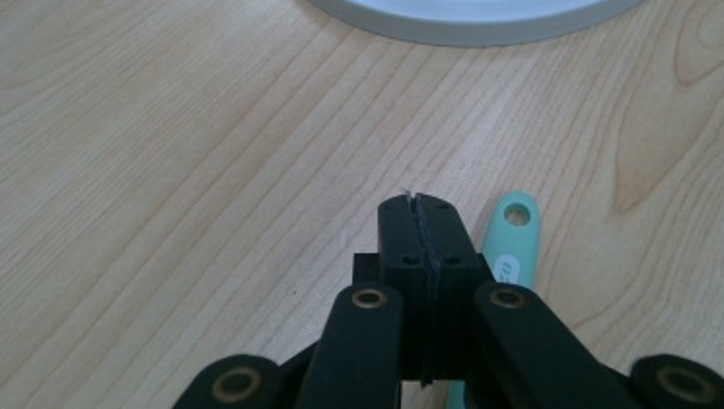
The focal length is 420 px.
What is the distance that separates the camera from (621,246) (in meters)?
0.13

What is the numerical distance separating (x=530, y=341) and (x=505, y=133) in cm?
10.1

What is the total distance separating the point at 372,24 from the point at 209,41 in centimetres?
7.1

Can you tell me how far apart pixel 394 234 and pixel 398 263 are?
1.1 centimetres

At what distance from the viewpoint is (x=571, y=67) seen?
15.5cm

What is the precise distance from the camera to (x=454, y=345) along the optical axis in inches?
3.18

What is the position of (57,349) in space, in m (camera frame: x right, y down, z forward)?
(-0.101, 0.048, 0.141)

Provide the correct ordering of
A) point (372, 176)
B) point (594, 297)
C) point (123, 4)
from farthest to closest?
1. point (123, 4)
2. point (372, 176)
3. point (594, 297)

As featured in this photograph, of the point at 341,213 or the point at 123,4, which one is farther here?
the point at 123,4

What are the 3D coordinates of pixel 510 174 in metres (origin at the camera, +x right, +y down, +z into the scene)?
(0.051, -0.010, 0.143)

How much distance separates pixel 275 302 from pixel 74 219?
8.6 centimetres

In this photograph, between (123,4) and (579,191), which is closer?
(579,191)

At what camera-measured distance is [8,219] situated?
162mm

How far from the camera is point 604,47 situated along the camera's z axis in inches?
6.14

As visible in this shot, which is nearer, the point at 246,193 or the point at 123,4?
the point at 246,193

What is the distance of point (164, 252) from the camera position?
0.488ft

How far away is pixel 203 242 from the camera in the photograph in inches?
5.82

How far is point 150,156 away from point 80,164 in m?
0.03

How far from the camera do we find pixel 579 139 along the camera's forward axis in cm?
14.4

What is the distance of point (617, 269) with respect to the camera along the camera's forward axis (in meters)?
0.13

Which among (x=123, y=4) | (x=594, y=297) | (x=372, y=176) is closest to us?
(x=594, y=297)

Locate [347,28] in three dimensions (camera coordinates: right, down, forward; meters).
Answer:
(-0.006, -0.073, 0.175)

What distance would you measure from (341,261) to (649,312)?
0.09 m
